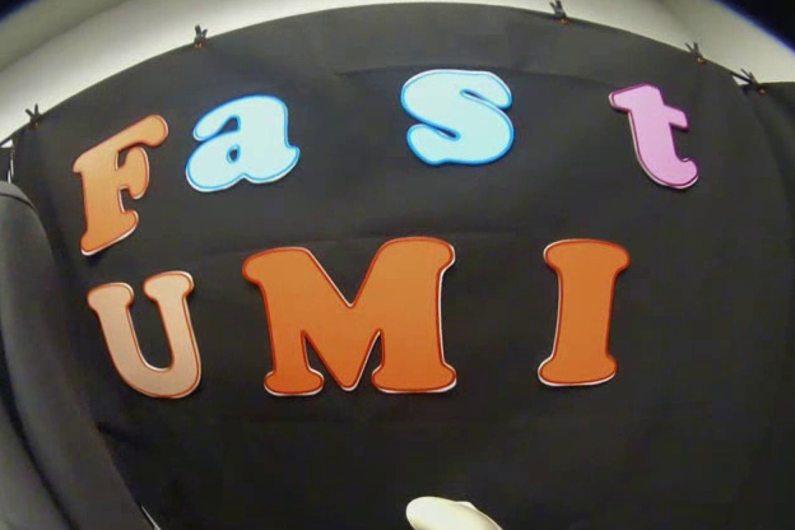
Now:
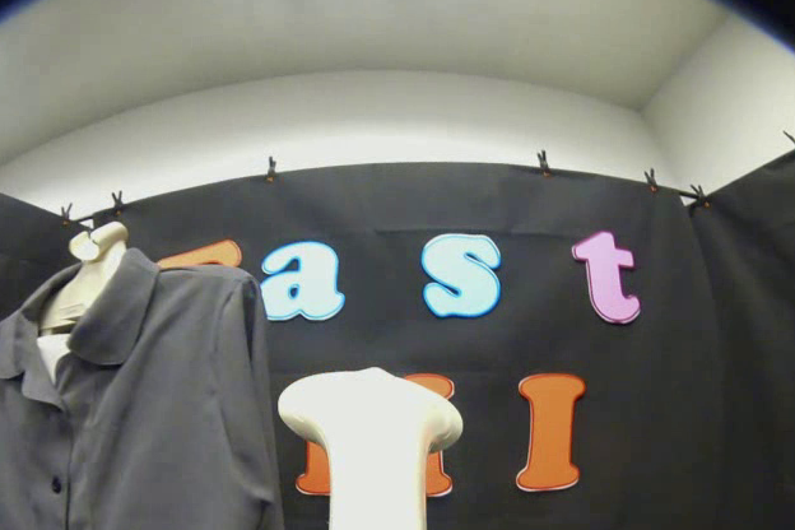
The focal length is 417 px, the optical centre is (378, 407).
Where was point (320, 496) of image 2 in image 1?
[297, 396]
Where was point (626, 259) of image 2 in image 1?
[678, 118]
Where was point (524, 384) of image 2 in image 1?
[551, 250]
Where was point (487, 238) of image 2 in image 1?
[491, 75]
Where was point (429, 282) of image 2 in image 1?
[414, 124]
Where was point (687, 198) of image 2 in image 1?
[739, 79]
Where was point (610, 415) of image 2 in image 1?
[658, 300]
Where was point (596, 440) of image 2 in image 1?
[640, 327]
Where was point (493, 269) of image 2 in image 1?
[503, 109]
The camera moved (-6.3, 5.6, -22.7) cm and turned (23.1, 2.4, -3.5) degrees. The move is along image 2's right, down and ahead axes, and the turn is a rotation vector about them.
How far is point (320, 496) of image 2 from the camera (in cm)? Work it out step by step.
In image 1: (297, 396)
Lens distortion: too large to triangulate
Depth ≈ 101.9 cm
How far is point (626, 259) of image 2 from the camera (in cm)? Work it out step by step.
In image 1: (678, 118)
Lens distortion: too large to triangulate
Depth ≈ 93.5 cm
